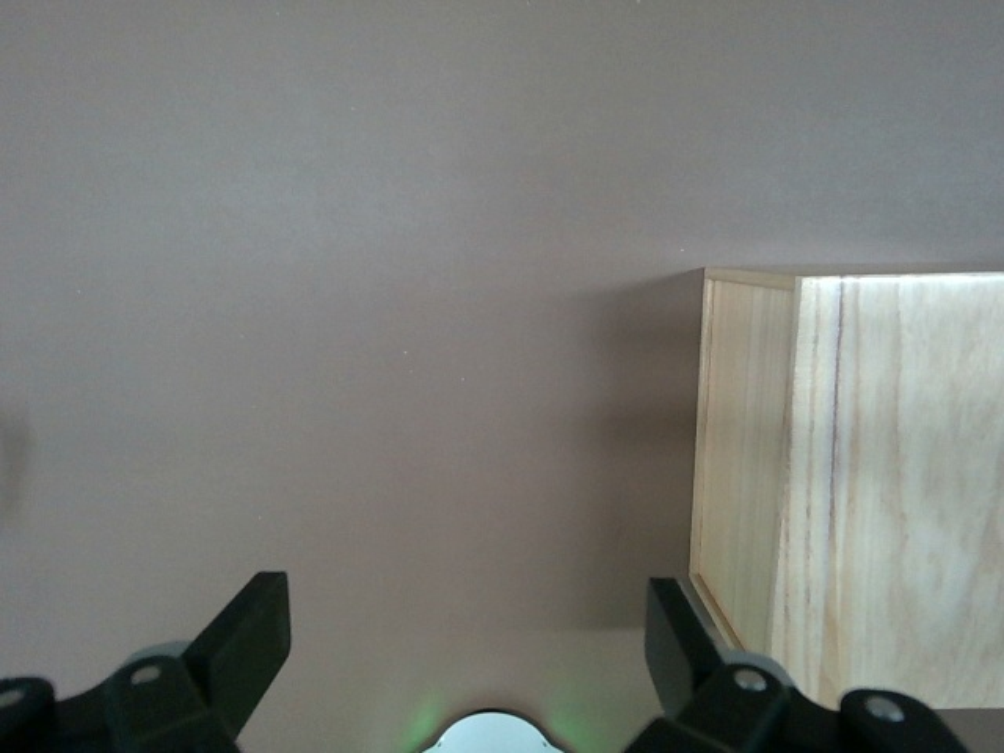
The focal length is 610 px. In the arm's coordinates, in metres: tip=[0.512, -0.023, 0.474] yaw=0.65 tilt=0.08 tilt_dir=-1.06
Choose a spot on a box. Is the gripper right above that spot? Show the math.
Box: pixel (857, 487)
Where the gripper would land: (502, 364)
Error right in the image ≈ 0.261 m
Error up in the image ≈ -0.066 m
Image right, in the arm's axes = (cos(yaw), sin(yaw)) = (cos(0.65), sin(0.65)) = (0.796, 0.605)
Image up, in the arm's axes = (-sin(yaw), cos(yaw)) = (-0.605, 0.796)
Move = error right × image right + error up × image up = 0.261 × (0.796, 0.605) + (-0.066) × (-0.605, 0.796) = (0.248, 0.105) m
New position = tip + move = (0.512, -0.023) + (0.248, 0.105) = (0.760, 0.082) m
Distance to move = √(0.248² + 0.105²) = 0.269 m
Lined up (within 0.02 m)? 0.269 ≥ 0.02, so no
